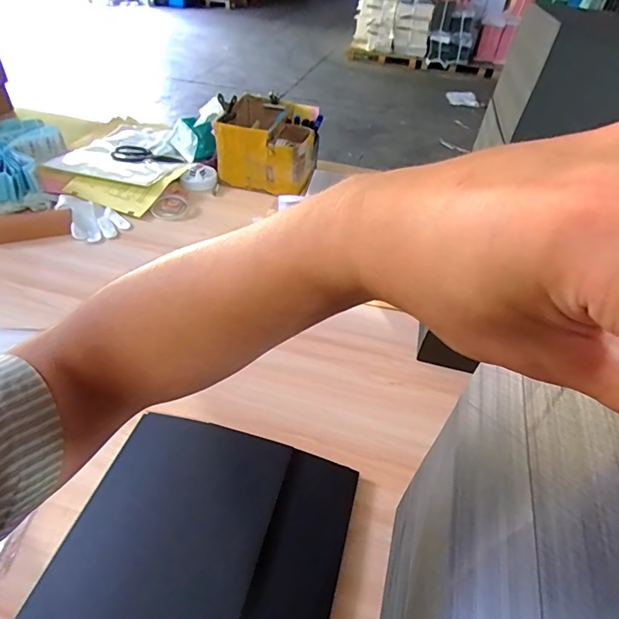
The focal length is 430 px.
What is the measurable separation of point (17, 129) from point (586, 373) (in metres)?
1.290

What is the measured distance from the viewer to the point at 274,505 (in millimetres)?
493

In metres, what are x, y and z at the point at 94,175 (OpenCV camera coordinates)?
(-0.481, -0.299, 0.967)

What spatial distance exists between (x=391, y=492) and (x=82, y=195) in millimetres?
883

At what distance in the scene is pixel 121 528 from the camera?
18.94 inches

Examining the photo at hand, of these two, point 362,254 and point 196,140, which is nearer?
point 362,254

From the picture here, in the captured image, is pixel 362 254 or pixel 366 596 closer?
pixel 362 254

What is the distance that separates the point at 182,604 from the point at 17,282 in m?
0.663

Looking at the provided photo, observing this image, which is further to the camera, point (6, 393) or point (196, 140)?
point (196, 140)

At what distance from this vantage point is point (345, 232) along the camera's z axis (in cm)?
14.8

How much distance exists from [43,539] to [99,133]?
3.500 feet

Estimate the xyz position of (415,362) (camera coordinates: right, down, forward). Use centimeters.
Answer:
(17.0, 8.5, 69.8)

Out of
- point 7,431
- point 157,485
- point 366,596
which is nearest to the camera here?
point 7,431

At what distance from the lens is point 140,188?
0.970 meters

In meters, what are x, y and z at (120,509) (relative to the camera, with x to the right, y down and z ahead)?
(-0.217, 0.229, 0.496)

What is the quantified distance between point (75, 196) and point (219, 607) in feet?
2.798

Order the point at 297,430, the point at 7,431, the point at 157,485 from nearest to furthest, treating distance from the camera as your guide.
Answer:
the point at 7,431
the point at 157,485
the point at 297,430

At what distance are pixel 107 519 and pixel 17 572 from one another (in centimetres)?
9.5

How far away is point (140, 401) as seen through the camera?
27.1 centimetres

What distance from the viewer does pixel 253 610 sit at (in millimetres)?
425

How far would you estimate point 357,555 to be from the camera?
19.13 inches

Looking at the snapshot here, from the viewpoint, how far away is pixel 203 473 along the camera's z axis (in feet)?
1.688

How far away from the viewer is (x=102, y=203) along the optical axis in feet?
3.110
